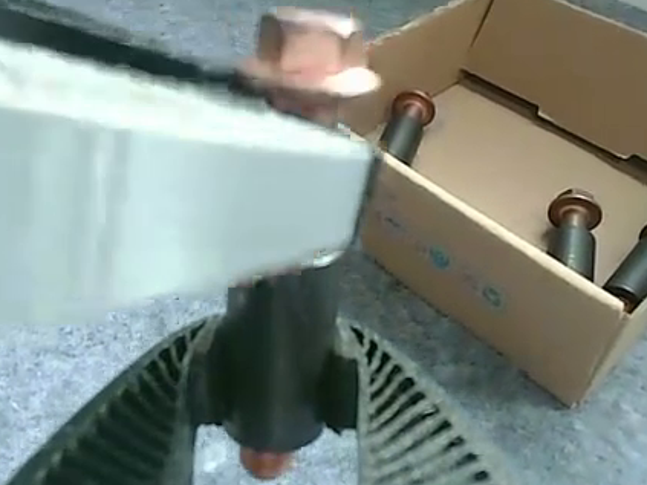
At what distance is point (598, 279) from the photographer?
0.268m

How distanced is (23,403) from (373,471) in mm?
174

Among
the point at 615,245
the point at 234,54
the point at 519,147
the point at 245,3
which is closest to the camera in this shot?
the point at 615,245

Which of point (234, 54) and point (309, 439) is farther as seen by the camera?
point (234, 54)

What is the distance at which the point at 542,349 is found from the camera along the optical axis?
0.744ft

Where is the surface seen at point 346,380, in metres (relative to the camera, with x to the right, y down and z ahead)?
(0.004, 0.021, 0.108)

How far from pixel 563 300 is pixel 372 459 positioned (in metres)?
0.135

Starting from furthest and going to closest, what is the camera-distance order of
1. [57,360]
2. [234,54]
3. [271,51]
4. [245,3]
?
[245,3], [234,54], [57,360], [271,51]

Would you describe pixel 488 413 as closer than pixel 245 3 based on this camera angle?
Yes

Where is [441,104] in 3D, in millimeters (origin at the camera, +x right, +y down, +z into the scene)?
(60, -70, 349)

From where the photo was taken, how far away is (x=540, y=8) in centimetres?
32.5

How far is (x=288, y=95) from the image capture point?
9.2 cm

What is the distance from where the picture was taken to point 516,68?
340 millimetres

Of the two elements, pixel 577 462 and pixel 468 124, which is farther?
pixel 468 124

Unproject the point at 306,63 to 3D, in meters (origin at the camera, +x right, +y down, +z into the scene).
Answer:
(-0.002, -0.024, 0.092)

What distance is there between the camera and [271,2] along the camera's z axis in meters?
0.431

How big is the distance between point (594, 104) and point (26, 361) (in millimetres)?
263

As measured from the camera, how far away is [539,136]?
13.07 inches

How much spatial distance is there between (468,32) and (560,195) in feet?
0.367

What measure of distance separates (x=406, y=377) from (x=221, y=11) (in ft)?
1.194

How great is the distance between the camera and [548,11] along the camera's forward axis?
1.060 ft

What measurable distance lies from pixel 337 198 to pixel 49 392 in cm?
18.3

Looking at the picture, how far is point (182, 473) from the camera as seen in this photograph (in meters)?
0.091
